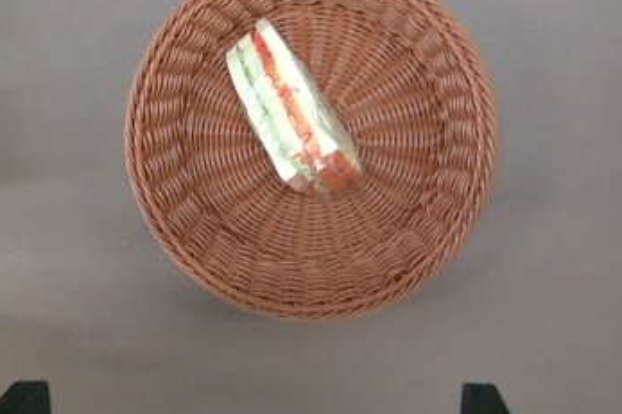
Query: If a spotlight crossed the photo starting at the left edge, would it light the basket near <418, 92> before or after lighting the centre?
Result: after
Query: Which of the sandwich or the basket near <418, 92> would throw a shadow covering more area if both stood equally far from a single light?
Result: the basket
